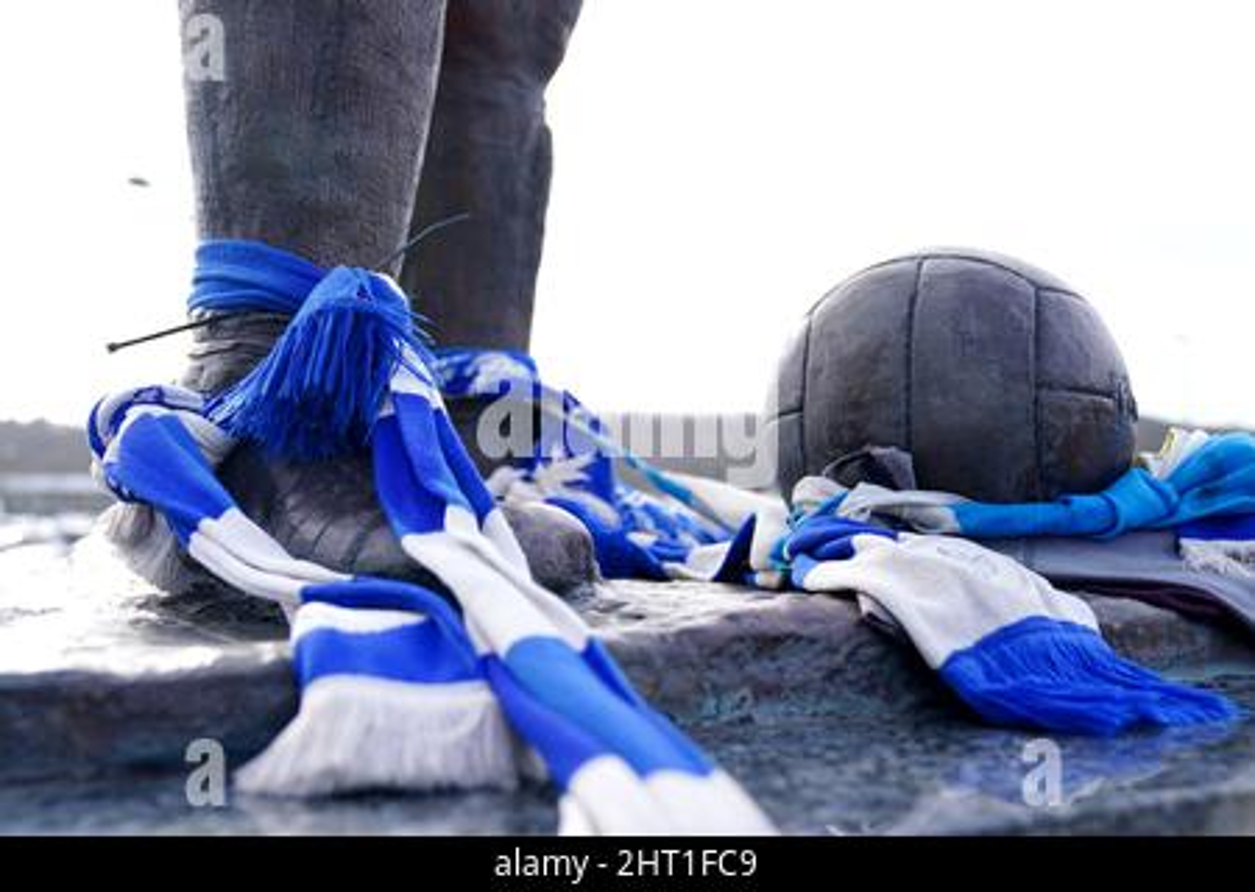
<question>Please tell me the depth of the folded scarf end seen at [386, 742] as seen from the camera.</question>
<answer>Looks like 1029mm.</answer>
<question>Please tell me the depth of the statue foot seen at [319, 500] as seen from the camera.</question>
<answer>Looks like 1302mm.</answer>
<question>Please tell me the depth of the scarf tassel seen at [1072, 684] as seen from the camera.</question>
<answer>Looks like 1237mm.</answer>
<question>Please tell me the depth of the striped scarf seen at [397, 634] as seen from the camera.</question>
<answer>Looks like 1096mm.</answer>
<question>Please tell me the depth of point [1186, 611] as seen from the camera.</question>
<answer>Looks like 1477mm.</answer>
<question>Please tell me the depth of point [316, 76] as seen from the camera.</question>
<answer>Looks like 1381mm.</answer>
